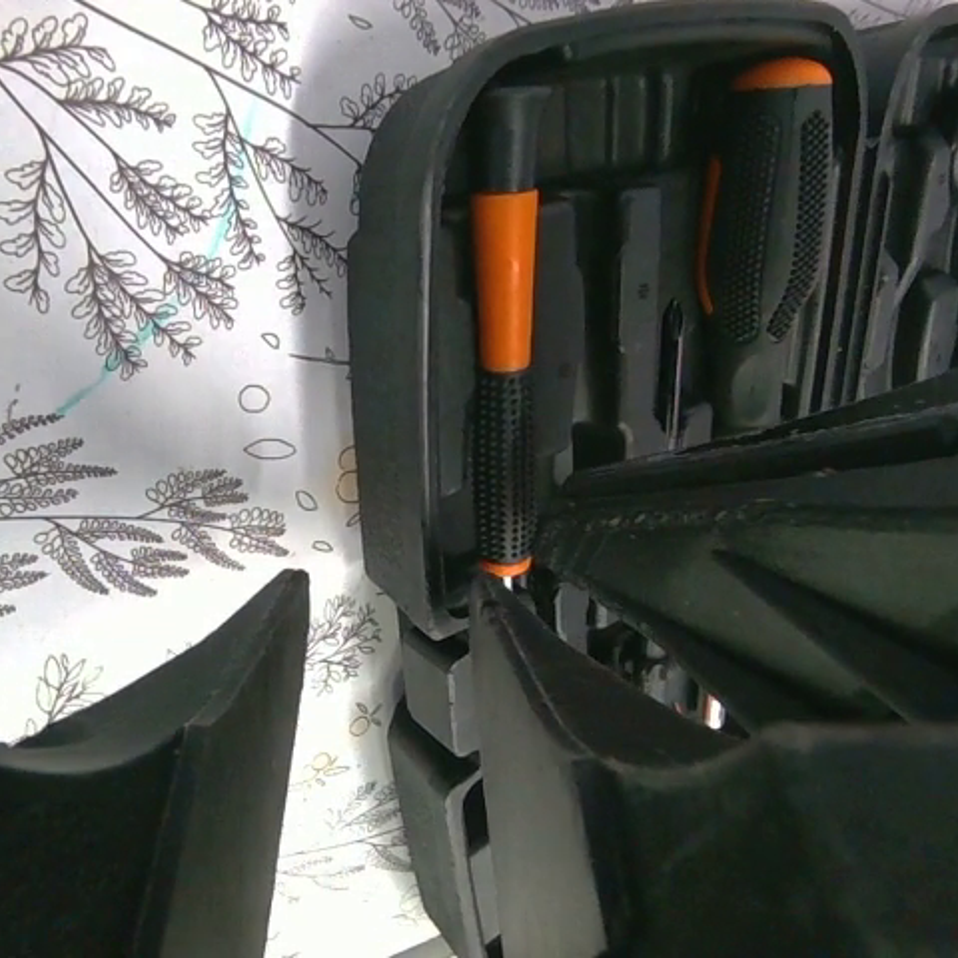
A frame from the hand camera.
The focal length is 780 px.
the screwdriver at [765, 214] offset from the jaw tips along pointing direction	8.3 cm.
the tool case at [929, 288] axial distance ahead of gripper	15.0 cm.
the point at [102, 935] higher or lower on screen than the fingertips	Lower.
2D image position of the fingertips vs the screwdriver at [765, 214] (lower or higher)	Lower.
